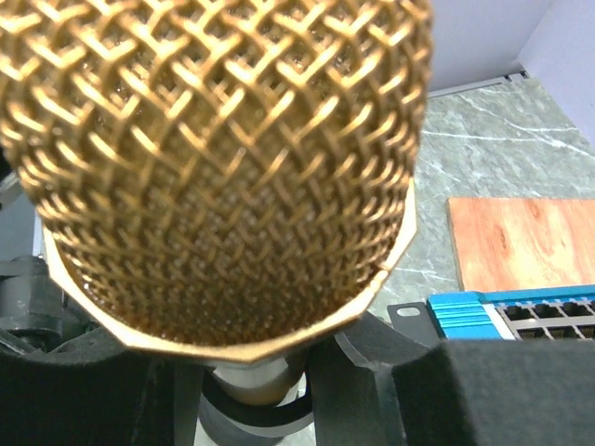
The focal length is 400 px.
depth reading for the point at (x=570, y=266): 0.500 m
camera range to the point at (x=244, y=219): 0.052 m
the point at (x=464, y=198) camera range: 0.547 m
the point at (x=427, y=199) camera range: 0.560 m
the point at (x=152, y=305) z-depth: 0.060 m
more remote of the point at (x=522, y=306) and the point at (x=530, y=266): The point at (x=530, y=266)
